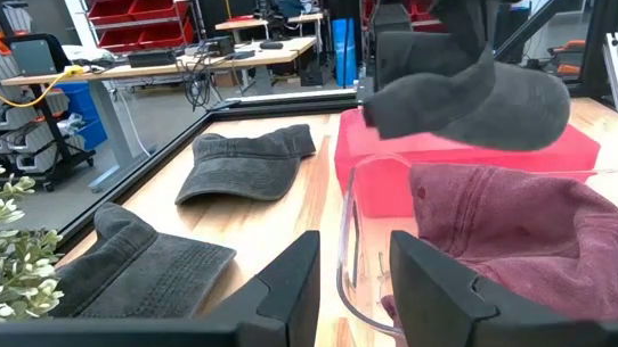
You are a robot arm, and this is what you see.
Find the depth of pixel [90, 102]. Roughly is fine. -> It's about 3.1 m away.
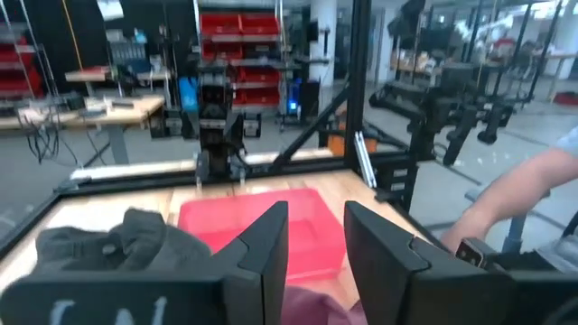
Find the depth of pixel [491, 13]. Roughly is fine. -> It's about 3.6 m away.
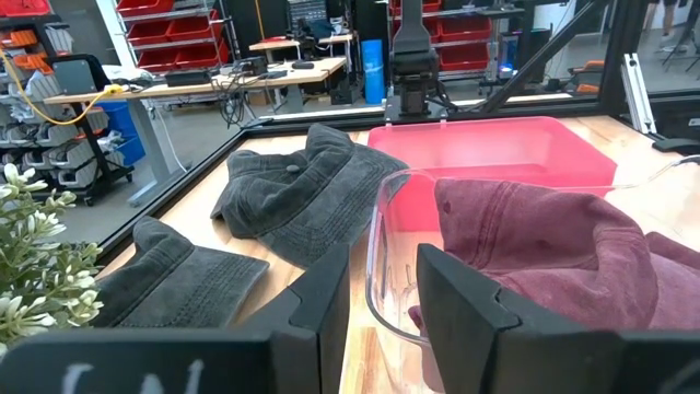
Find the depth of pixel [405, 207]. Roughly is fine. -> It's about 0.4 m away.
